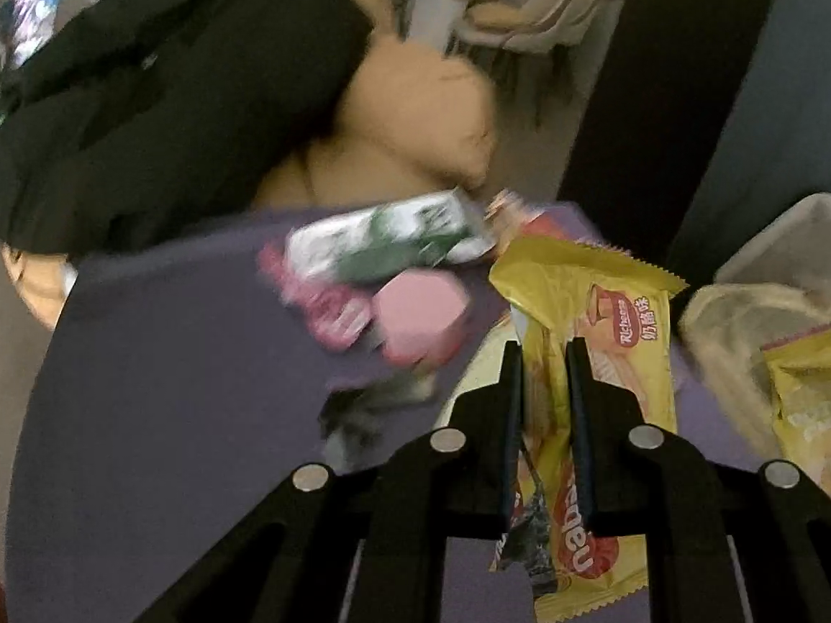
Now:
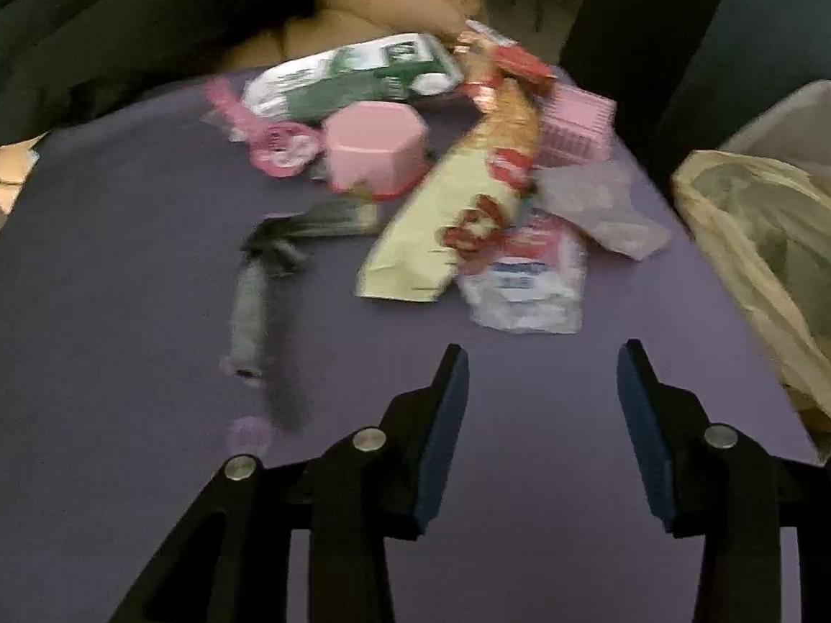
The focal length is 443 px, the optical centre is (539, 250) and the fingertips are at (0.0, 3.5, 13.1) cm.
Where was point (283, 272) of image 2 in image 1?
[361, 440]
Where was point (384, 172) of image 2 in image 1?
[434, 348]
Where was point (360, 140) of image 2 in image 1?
[410, 319]
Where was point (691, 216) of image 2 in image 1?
[696, 360]
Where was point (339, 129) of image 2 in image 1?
[389, 303]
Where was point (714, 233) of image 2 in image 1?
[718, 371]
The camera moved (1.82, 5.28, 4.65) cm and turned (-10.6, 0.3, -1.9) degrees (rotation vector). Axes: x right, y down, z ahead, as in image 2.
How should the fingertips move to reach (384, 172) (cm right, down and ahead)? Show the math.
Same point in image 1: (434, 348)
Lens distortion: too large to triangulate
Depth ≈ 23.7 cm
Right of the camera ≈ -8.8 cm
Down from the camera ≈ -4.4 cm
From the fingertips = (right, down, depth) - fingertips = (-8.8, -4.4, 23.7) - (0.0, 3.5, 13.1) = (-8.8, -7.9, 10.6) cm
Between the fingers? no
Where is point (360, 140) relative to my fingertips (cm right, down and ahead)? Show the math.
Same point in image 1: (410, 319)
Lens distortion: too large to triangulate
Depth ≈ 23.4 cm
Right of the camera ≈ -10.3 cm
Down from the camera ≈ -6.3 cm
From the fingertips = (right, down, depth) - fingertips = (-10.3, -6.3, 23.4) - (0.0, 3.5, 13.1) = (-10.3, -9.8, 10.3) cm
Between the fingers? no
